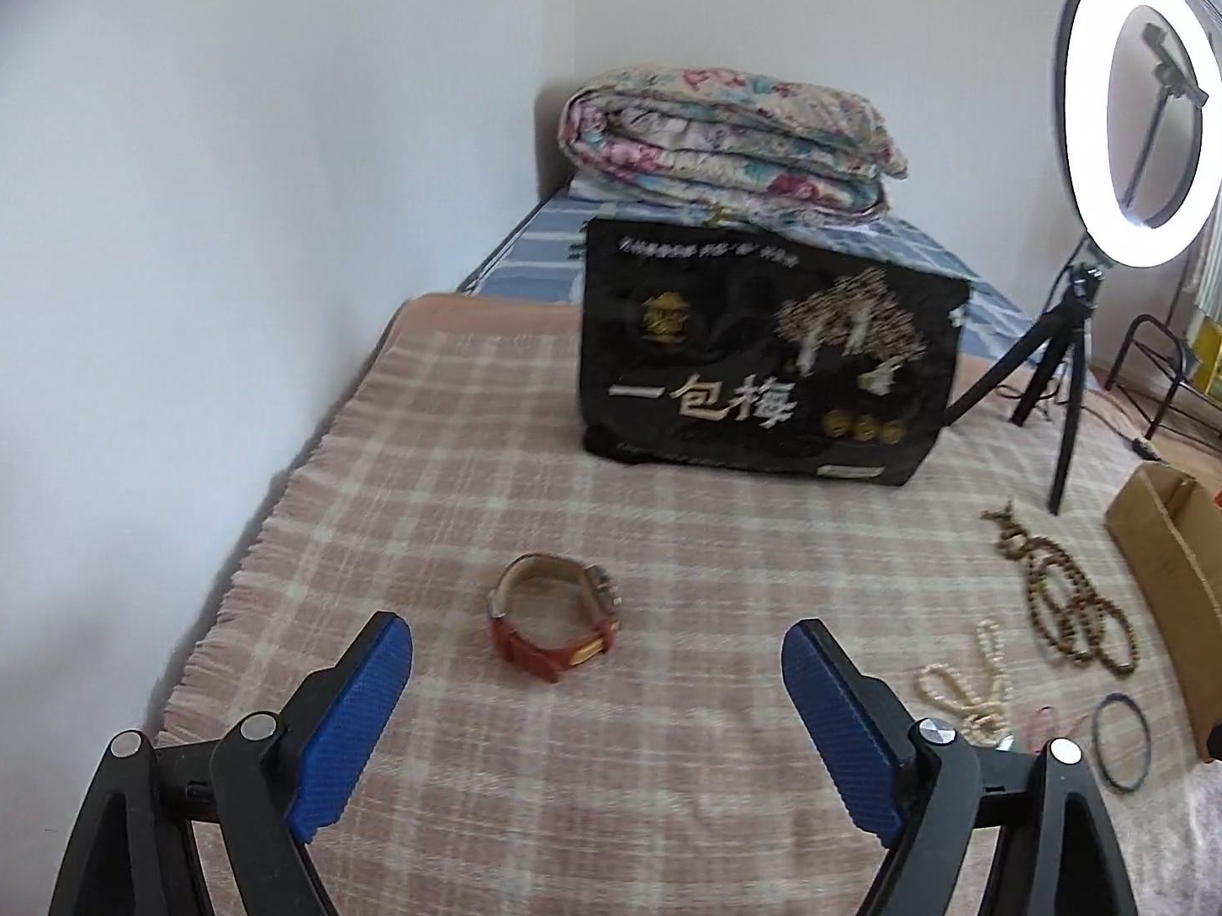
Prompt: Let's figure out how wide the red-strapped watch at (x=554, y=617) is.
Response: 6.0 cm

